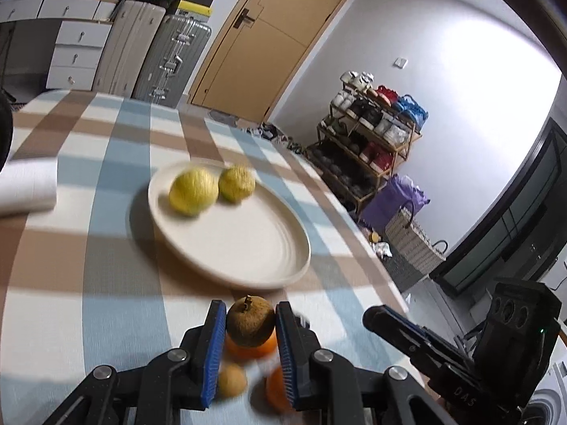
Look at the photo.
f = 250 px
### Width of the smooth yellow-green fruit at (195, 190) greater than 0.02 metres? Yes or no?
yes

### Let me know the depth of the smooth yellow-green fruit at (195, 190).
about 0.239 metres

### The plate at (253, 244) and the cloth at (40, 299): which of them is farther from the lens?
the plate

